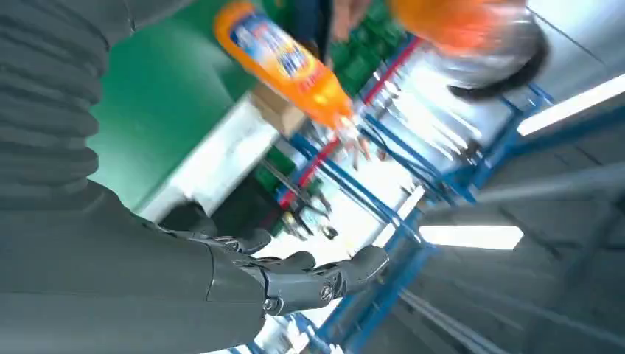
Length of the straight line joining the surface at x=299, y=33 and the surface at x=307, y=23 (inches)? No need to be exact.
2 in or so.
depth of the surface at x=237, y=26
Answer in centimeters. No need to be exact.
Roughly 54 cm from the viewpoint.
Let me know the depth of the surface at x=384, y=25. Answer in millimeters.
It's roughly 3175 mm from the lens.
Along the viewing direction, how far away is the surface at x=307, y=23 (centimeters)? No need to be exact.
80 cm from the camera.
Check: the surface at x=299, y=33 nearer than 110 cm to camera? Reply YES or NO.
YES
